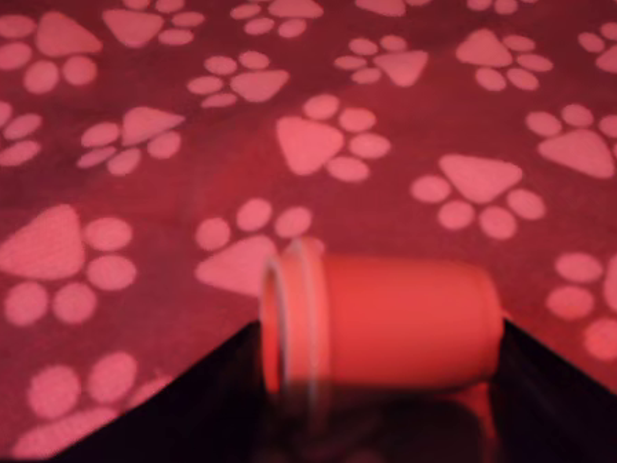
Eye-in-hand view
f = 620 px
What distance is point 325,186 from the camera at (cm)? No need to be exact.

17 cm

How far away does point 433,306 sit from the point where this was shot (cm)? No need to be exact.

11 cm

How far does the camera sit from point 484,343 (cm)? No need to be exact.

11 cm

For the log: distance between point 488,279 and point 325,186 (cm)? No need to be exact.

6 cm

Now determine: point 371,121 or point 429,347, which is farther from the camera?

point 371,121

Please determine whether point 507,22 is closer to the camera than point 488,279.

no

